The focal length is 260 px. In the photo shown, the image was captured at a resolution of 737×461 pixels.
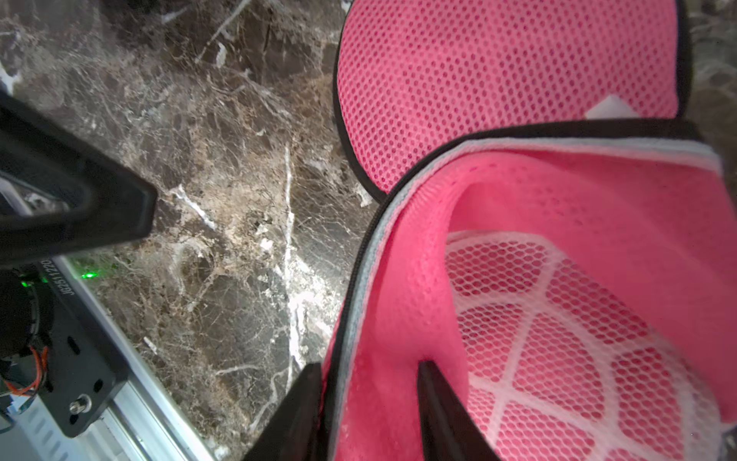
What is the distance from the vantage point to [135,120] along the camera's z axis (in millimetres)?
195

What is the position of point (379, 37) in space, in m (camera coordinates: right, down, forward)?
(0.008, -0.099, 0.141)

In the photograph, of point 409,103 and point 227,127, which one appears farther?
point 227,127

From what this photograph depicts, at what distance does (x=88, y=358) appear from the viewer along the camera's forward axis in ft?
0.64

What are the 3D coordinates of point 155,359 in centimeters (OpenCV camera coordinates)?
(-15.9, 9.0, 19.4)

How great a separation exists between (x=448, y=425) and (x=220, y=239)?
0.17 meters

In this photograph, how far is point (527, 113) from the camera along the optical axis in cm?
11.8

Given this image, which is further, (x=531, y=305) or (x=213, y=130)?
(x=213, y=130)

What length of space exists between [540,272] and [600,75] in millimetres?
84

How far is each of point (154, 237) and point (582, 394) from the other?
0.28 meters

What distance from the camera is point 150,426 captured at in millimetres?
195

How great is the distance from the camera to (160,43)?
0.19m

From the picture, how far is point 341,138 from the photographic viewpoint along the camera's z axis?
0.16 m

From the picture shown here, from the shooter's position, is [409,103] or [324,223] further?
[324,223]

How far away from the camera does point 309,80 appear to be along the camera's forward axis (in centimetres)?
16.6

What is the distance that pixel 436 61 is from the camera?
0.13 metres

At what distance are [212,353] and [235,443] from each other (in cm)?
6.0
